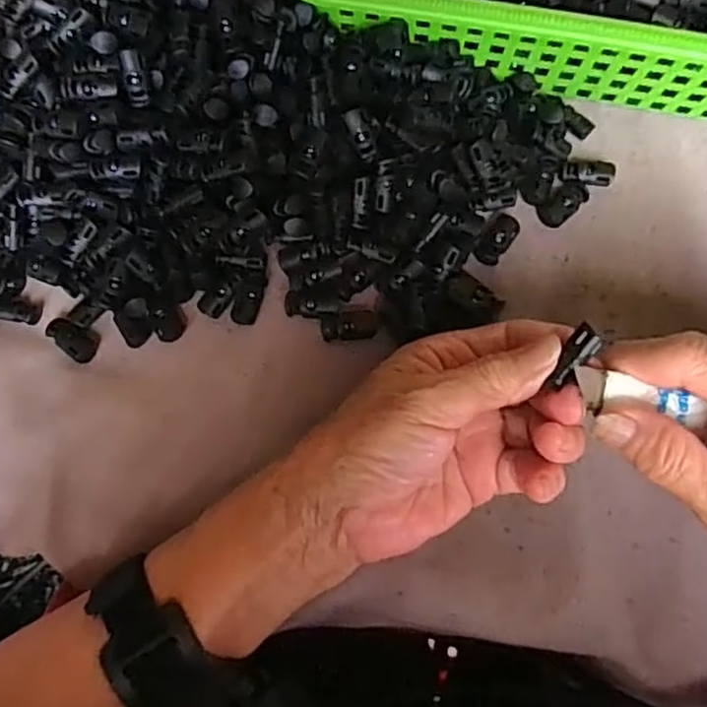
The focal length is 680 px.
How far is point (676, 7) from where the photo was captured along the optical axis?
36.1cm

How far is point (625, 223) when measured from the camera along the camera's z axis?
1.197 ft

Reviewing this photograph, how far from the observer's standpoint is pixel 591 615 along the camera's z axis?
0.975 ft

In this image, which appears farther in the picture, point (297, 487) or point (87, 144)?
point (87, 144)

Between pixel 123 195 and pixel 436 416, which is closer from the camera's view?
pixel 436 416

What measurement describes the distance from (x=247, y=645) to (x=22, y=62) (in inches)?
11.61

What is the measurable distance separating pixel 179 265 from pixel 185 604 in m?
0.159

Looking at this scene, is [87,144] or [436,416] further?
[87,144]

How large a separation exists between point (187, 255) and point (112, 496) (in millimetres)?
121

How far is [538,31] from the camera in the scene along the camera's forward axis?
33.2 centimetres

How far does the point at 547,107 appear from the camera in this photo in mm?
368

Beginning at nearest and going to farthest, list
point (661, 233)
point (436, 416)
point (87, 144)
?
1. point (436, 416)
2. point (87, 144)
3. point (661, 233)

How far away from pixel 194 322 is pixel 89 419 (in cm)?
7.0

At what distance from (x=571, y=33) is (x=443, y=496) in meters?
0.228

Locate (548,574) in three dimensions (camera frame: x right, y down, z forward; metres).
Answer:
(0.082, 0.094, 0.303)

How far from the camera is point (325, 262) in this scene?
348mm

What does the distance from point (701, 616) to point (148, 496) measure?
0.248 metres

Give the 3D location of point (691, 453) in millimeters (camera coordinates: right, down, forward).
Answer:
(115, 34, 246)

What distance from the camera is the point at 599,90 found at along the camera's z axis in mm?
368

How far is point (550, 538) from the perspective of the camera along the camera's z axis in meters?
0.307

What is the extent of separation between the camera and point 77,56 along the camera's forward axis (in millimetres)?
318

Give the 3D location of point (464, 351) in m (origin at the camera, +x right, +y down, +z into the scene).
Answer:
(0.045, -0.002, 0.289)

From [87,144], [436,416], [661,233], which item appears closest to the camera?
[436,416]
